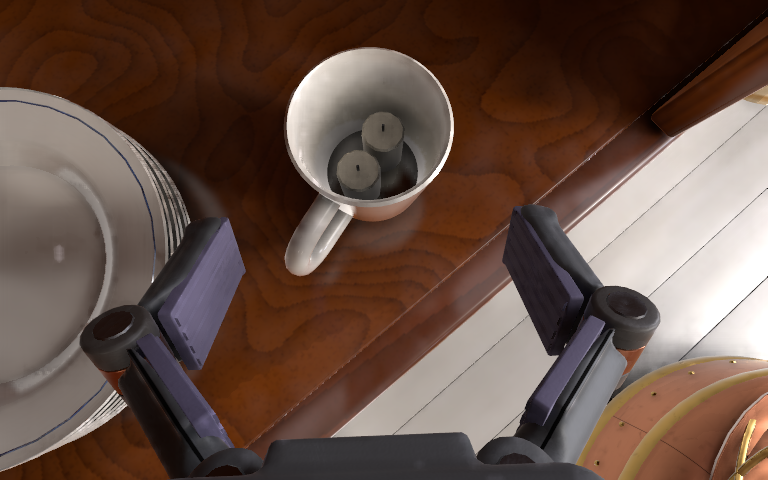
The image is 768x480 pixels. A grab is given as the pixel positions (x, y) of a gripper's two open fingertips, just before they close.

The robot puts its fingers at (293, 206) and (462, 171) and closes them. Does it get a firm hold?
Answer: Yes

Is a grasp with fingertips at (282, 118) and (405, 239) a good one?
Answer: Yes

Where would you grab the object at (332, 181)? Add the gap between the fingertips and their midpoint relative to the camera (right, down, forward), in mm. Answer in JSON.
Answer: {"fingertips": [[291, 174], [451, 162]], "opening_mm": 90, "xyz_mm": [-7, -40, 212]}

